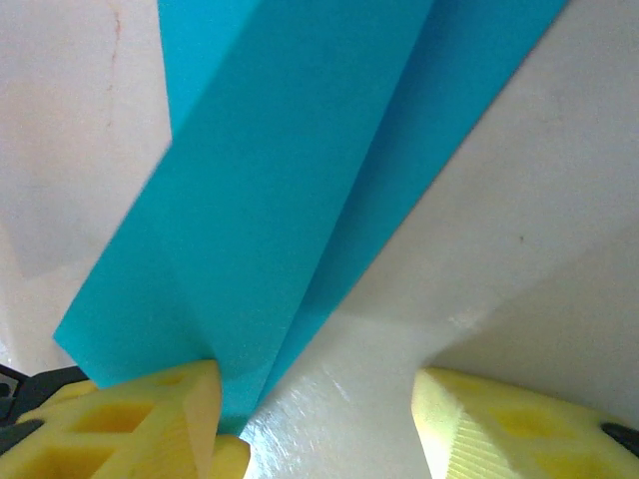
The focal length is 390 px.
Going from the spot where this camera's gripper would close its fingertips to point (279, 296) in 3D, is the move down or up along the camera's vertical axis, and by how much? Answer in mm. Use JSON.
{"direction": "up", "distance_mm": 21}

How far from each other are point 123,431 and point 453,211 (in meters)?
0.075

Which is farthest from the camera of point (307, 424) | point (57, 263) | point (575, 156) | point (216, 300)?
point (57, 263)

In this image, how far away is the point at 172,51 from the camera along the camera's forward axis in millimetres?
92

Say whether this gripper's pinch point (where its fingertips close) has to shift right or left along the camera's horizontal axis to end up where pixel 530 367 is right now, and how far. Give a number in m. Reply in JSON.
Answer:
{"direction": "right", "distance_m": 0.039}

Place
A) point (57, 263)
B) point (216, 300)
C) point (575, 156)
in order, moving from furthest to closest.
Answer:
point (57, 263) → point (216, 300) → point (575, 156)

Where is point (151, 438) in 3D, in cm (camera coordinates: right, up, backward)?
(-2.6, -3.1, -6.0)

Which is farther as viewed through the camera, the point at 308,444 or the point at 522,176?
the point at 308,444

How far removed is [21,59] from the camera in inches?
5.51

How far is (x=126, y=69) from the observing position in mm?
109

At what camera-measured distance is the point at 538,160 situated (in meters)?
0.061

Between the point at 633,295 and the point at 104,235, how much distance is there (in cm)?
16.2

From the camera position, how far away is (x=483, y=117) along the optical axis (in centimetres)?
6.4

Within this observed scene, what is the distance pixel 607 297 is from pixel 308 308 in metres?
0.062

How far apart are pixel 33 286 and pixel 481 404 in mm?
250

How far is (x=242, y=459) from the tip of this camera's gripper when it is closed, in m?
0.044

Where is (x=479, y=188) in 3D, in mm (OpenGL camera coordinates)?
(28, 9, -68)

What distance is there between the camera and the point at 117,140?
125 millimetres

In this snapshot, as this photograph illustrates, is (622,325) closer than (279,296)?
Yes

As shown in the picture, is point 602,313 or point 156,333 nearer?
point 602,313

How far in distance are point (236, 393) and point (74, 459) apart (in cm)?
4.9

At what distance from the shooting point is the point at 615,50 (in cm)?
5.2

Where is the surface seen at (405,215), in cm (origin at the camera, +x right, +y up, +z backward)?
(1.7, 0.5, -7.7)

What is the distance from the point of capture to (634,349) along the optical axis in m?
0.063

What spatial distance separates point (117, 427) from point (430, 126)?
0.080 m

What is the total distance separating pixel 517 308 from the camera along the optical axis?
7.2 centimetres

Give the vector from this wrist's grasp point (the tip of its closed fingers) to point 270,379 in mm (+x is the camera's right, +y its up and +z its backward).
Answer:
(-15, -7, -21)
